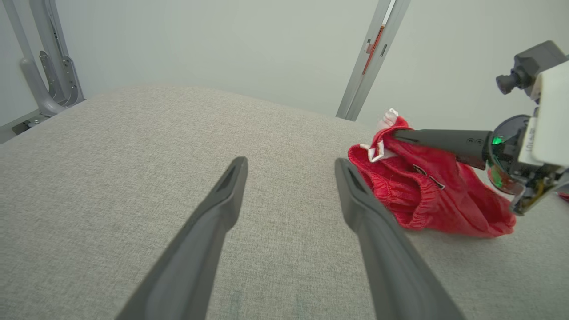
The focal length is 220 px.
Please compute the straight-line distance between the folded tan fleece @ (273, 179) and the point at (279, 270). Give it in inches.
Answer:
I don't see a folded tan fleece.
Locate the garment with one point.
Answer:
(426, 195)
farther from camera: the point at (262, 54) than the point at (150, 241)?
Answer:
Yes
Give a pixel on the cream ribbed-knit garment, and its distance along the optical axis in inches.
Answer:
The camera can't see the cream ribbed-knit garment from here.
